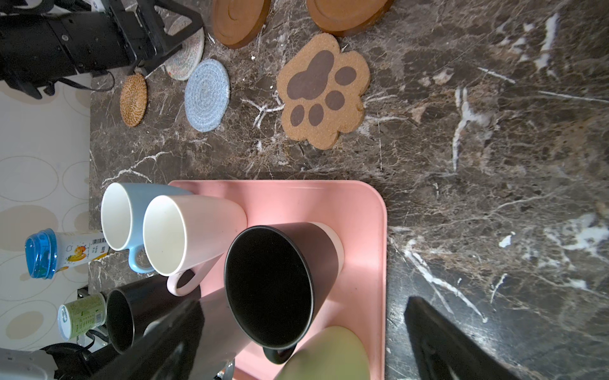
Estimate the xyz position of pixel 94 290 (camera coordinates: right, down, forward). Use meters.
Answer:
(-0.548, 0.250, 0.558)

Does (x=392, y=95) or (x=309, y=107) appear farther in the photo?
(x=309, y=107)

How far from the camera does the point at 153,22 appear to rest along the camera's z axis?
0.830ft

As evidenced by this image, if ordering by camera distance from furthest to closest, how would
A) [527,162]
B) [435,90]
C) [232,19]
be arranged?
[232,19] > [435,90] > [527,162]

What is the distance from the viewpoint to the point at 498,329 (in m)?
0.181

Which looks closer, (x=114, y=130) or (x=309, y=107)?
(x=309, y=107)

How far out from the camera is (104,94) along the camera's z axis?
1.735 ft

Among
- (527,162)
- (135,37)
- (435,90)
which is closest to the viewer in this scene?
(527,162)

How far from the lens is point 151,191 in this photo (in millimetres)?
289

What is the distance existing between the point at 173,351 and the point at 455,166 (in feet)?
0.764

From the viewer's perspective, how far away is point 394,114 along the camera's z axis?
220 millimetres

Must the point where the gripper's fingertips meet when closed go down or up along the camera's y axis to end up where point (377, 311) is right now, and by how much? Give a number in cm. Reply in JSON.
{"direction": "down", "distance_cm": 7.0}

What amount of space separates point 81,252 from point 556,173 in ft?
2.499

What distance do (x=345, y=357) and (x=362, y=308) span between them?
0.161 feet

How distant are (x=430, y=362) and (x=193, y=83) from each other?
1.418 feet

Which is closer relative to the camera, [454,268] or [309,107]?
[454,268]

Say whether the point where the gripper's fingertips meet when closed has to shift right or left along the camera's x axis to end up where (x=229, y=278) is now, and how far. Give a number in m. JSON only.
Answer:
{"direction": "left", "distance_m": 0.065}

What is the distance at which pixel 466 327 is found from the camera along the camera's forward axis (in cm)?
19.1

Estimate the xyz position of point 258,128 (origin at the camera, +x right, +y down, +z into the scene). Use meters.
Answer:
(-0.065, -0.080, 0.303)

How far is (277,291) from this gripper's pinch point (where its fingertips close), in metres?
0.142

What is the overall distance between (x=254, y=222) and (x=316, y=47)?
0.225m

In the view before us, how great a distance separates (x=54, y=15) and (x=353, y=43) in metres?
0.329

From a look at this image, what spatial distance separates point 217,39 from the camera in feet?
1.126

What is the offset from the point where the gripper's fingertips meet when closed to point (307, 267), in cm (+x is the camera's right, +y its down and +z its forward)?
(0.3, 0.1, 5.5)

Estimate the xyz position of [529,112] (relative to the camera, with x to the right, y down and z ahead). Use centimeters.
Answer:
(18.3, -5.8, 17.3)

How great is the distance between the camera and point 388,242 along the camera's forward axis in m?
0.222

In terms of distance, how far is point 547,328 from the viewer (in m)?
0.168
